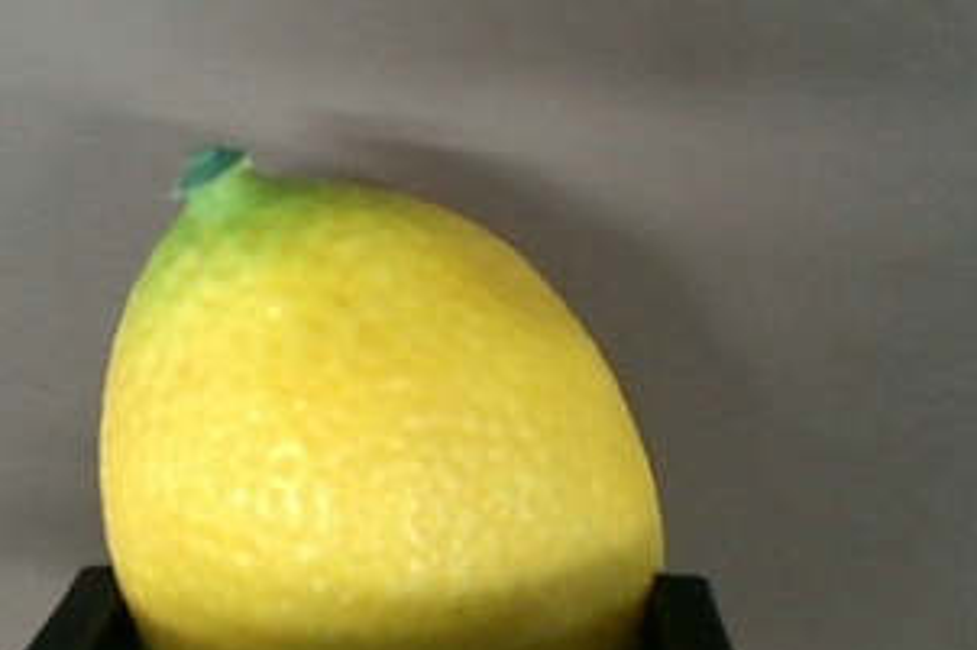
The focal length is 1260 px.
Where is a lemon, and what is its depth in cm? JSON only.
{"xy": [386, 525], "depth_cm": 11.6}
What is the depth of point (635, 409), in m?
0.19
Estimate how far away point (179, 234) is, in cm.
13.7
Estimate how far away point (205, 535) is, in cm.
12.0
